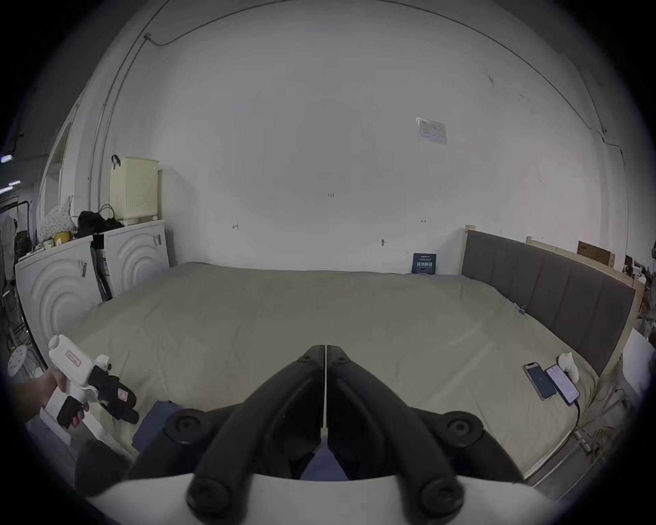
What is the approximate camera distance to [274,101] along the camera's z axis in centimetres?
97.0

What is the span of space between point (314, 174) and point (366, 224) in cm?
44.1

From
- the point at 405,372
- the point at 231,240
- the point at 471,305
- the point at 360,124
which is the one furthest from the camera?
the point at 231,240

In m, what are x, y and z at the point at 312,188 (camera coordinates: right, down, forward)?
(-0.097, -0.456, 1.125)

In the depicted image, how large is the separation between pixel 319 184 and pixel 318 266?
20.09 inches

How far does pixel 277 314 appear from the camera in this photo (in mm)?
650

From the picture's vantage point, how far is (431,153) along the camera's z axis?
1023 millimetres

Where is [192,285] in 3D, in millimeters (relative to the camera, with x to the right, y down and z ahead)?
(-694, 113, 833)

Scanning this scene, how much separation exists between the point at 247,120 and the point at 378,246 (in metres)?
1.231

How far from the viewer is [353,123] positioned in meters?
1.005

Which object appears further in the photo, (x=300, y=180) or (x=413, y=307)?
(x=300, y=180)

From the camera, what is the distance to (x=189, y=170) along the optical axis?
1105 mm

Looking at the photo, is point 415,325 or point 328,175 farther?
point 328,175

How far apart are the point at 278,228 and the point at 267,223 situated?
0.283 ft

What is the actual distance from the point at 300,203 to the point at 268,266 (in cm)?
46.3

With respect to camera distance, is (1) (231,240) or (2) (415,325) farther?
(1) (231,240)

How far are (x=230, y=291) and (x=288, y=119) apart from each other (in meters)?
1.088

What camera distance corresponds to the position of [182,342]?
434 millimetres

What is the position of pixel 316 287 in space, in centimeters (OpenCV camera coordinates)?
(-5.6, 11.5, 90.4)

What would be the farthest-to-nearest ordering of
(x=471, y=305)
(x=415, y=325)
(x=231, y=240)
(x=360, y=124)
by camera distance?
(x=231, y=240), (x=360, y=124), (x=471, y=305), (x=415, y=325)

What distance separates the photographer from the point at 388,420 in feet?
0.154

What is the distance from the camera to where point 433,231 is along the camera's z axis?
1.154 m

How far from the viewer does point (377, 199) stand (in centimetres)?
112.8
